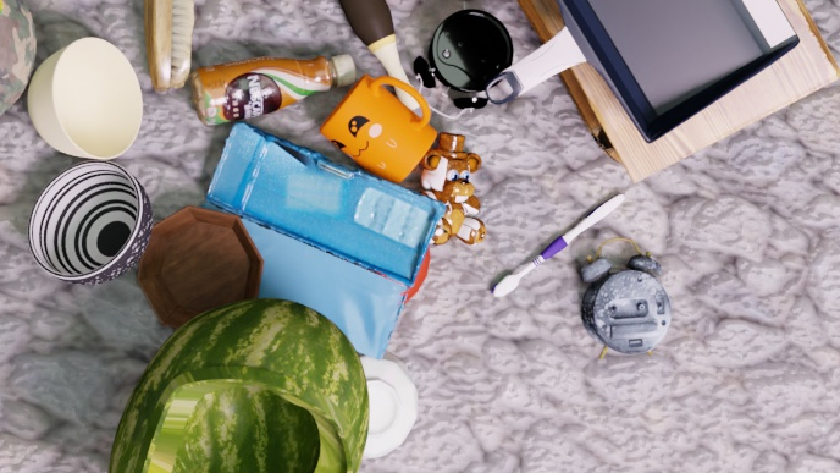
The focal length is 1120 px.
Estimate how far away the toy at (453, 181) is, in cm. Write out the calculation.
Endpoints: (454, 133), (462, 242)
Real size ≈ 11.4 cm
Apparent size = sqrt((462 - 454)^2 + (242 - 133)^2) = 109 px
Depth = focal length * real size / apparent size = 1120 * 11.4 / 109 = 117.1 cm
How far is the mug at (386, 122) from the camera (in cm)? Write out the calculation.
Endpoints: (347, 94), (424, 156)
Real size ≈ 10.1 cm
Apparent size = sqrt((424 - 347)^2 + (156 - 94)^2) = 99 px
Depth = focal length * real size / apparent size = 1120 * 10.1 / 99 = 114.3 cm
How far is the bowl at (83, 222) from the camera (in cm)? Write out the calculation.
Endpoints: (29, 222), (154, 222)
Real size ≈ 12.1 cm
Apparent size = 154 - 29 = 125 px
Depth = focal length * real size / apparent size = 1120 * 12.1 / 125 = 108.4 cm
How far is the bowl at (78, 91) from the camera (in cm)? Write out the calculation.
Endpoints: (89, 36), (89, 159)
Real size ≈ 12.0 cm
Apparent size = 159 - 36 = 123 px
Depth = focal length * real size / apparent size = 1120 * 12.0 / 123 = 109.3 cm
